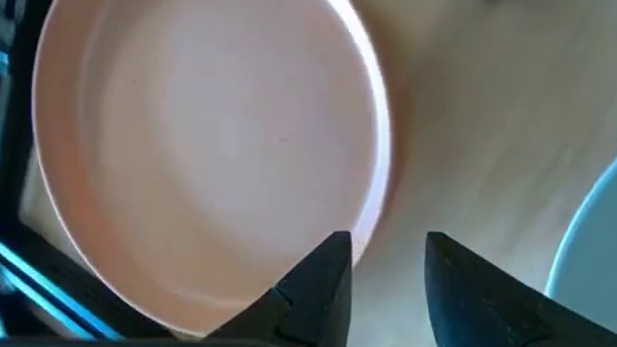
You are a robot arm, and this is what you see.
Checking: how far is the peach plate at pixel 211,117 from my camera right now?
[A] 21.9 centimeters [B] 35.6 centimeters

A

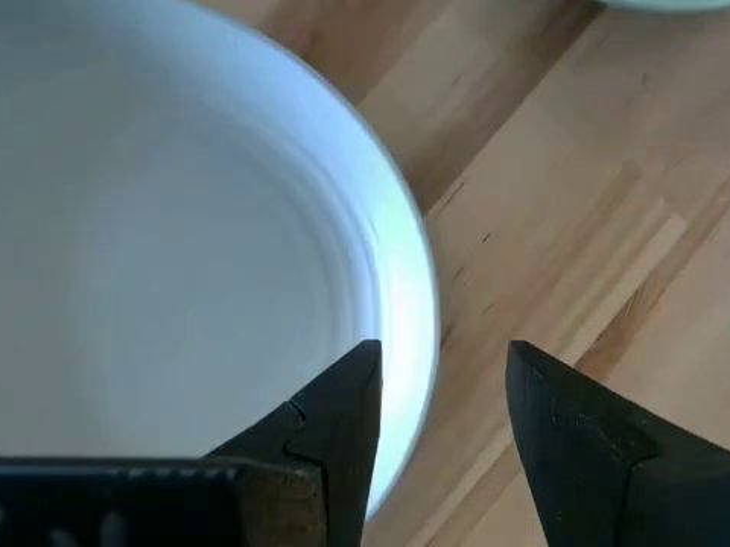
Checking: how far is the white plate at pixel 145,260 from my camera right now?
[A] 4.0 centimeters [B] 34.8 centimeters [C] 8.2 centimeters [D] 16.9 centimeters

D

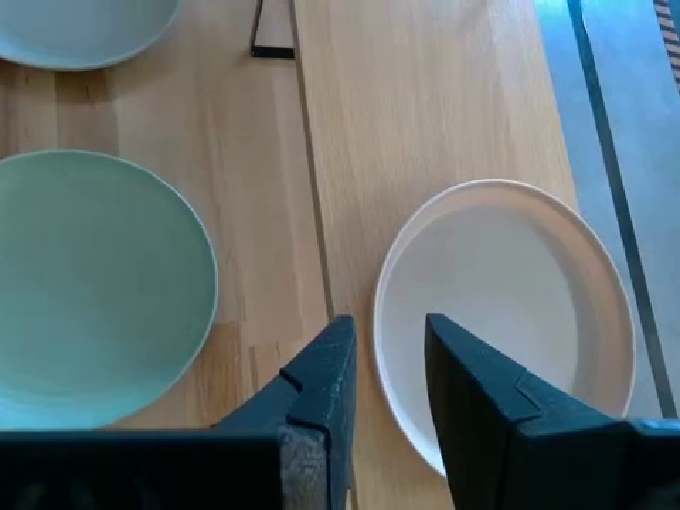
Checking: how far is the white plate at pixel 510,312 from my camera right now?
[A] 29.6 centimeters [B] 16.7 centimeters

A

